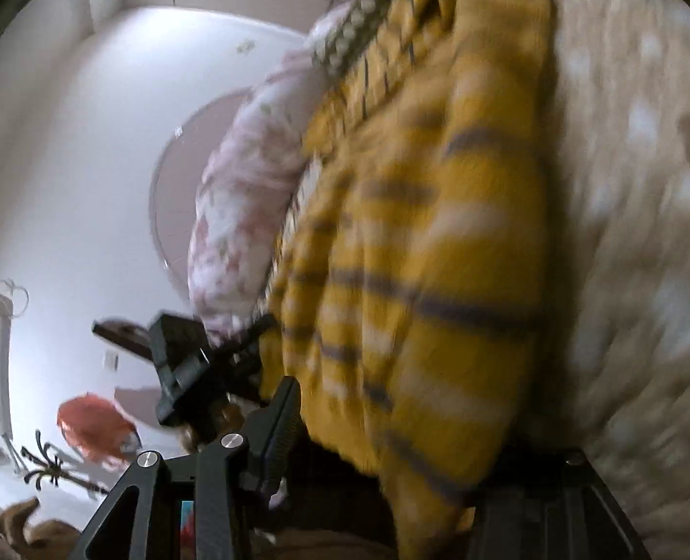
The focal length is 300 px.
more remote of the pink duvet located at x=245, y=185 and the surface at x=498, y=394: the pink duvet located at x=245, y=185
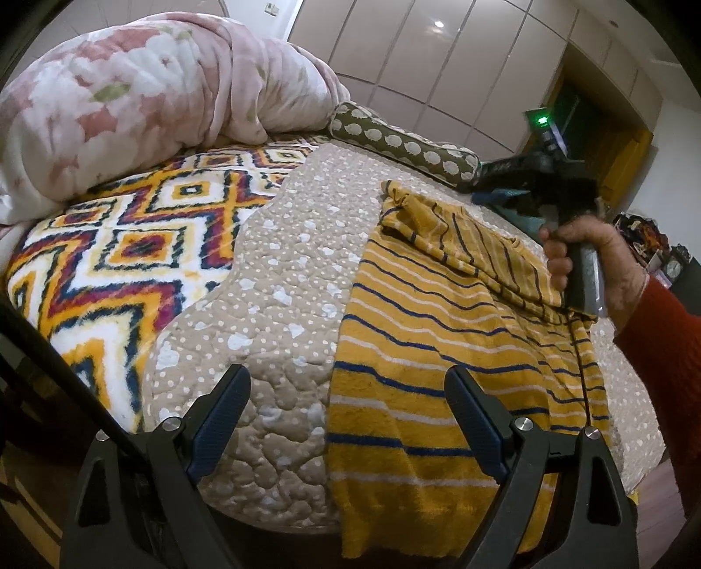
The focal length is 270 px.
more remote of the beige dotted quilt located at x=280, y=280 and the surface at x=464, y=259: the surface at x=464, y=259
